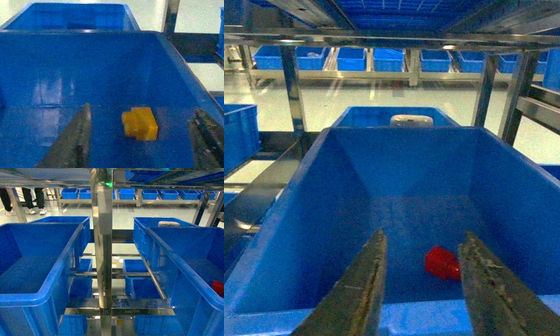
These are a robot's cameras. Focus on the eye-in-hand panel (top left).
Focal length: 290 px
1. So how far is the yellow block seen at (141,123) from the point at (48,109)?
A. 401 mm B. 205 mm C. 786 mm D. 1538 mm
B. 205 mm
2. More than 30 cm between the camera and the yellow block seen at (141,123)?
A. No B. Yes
B. Yes
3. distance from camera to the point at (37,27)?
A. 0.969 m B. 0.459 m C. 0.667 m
A. 0.969 m
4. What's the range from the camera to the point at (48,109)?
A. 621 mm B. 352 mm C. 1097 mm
A. 621 mm
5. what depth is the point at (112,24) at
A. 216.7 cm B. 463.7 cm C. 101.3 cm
C. 101.3 cm
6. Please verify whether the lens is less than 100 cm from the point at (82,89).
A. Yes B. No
A. Yes
